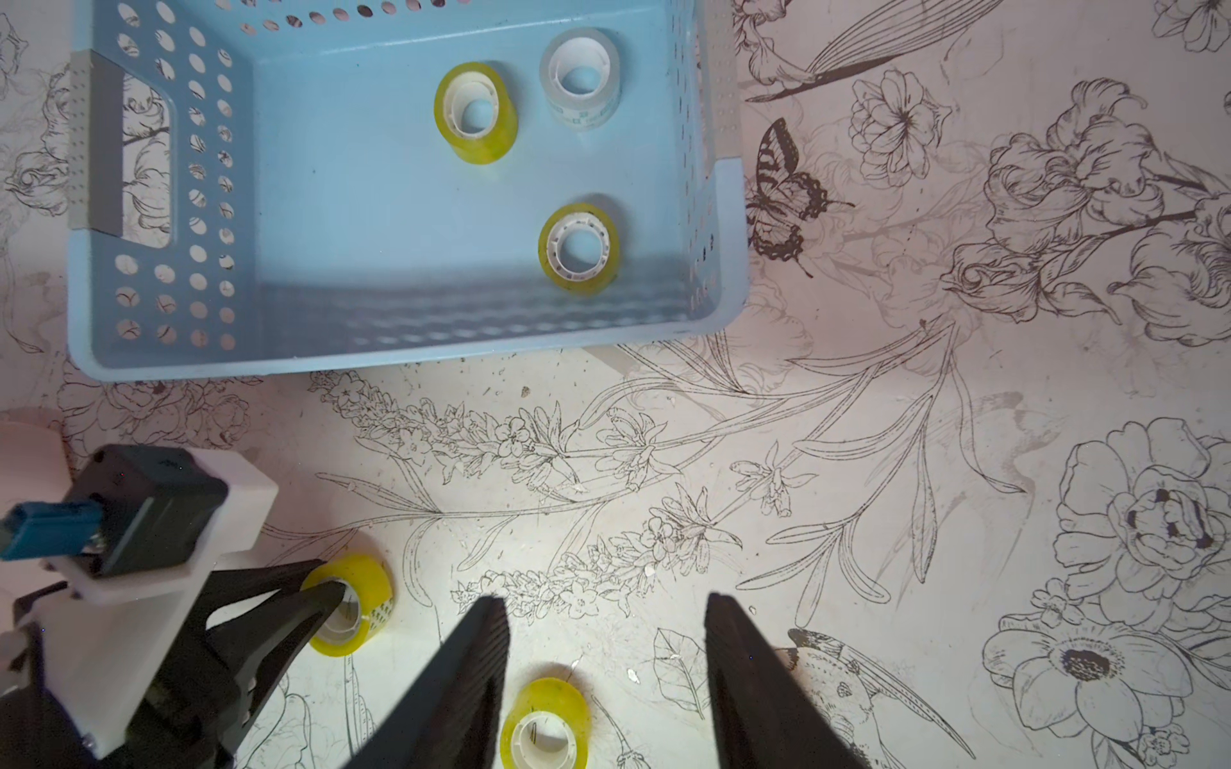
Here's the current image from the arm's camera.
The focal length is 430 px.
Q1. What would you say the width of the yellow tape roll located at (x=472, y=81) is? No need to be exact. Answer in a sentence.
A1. It's about 0.04 m across.

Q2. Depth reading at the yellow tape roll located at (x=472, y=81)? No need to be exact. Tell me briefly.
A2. Close to 0.25 m.

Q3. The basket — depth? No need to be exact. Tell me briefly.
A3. Approximately 0.27 m.

